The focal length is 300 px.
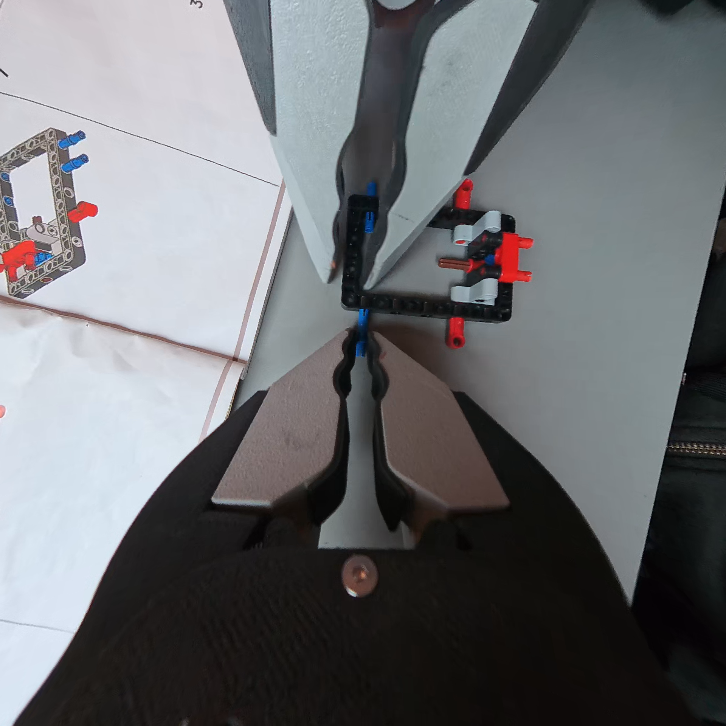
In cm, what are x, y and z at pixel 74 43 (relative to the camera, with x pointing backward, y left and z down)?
(-13.2, 12.5, -13.9)

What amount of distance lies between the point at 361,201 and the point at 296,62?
2.73 inches

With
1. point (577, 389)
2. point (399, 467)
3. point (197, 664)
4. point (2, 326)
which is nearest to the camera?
point (197, 664)

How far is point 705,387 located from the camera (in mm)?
183

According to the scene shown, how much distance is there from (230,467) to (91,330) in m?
0.11

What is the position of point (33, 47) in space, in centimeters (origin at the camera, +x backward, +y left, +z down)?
(-13.0, 14.0, -13.4)

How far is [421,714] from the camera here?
0.04m

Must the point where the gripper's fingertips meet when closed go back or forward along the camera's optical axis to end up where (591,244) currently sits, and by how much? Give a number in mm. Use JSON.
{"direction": "forward", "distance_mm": 26}

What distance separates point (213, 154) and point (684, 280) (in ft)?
0.91

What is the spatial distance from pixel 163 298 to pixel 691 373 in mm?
302

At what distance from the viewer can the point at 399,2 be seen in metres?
0.10

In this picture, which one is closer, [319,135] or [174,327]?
[319,135]

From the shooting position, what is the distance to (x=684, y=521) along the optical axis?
19.4 centimetres

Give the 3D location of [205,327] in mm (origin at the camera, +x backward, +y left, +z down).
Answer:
(-139, 72, -16)

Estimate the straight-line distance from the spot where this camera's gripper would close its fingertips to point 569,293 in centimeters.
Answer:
12.4

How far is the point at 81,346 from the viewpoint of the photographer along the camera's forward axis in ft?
0.41

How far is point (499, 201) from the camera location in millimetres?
169

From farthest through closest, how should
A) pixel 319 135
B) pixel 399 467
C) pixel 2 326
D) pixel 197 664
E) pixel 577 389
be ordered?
pixel 577 389 > pixel 2 326 > pixel 319 135 > pixel 399 467 > pixel 197 664

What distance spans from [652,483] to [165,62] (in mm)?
337

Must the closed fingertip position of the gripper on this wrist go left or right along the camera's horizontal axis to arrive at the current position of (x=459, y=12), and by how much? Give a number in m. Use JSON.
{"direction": "right", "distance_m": 0.024}

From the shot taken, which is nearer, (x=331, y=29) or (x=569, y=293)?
(x=331, y=29)

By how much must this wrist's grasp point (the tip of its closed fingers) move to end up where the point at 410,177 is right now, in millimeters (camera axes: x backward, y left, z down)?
(47, -17, -49)

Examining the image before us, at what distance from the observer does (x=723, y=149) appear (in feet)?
0.64

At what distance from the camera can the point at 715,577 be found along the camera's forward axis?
0.18 metres

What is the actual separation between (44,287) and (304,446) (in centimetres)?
14.0

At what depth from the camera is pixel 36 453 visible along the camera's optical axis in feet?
0.41

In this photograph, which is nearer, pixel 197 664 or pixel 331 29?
pixel 197 664
